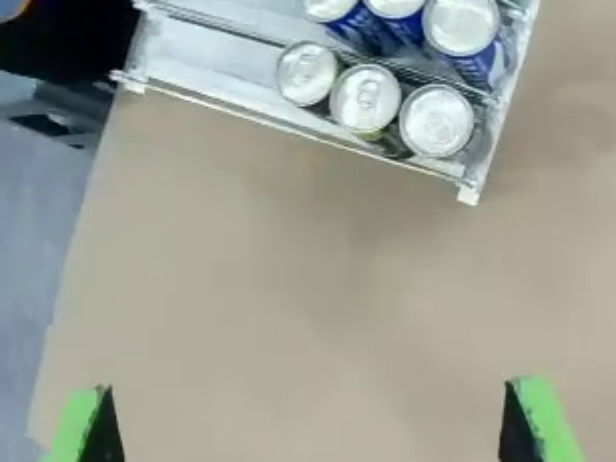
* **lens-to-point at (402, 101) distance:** 51 centimetres
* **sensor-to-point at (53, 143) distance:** 187 centimetres
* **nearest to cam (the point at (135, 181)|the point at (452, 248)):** The point at (452, 248)
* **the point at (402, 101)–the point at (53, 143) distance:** 157 centimetres
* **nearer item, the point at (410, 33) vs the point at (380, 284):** The point at (410, 33)
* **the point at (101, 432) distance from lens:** 13 centimetres
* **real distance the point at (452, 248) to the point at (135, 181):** 33 centimetres
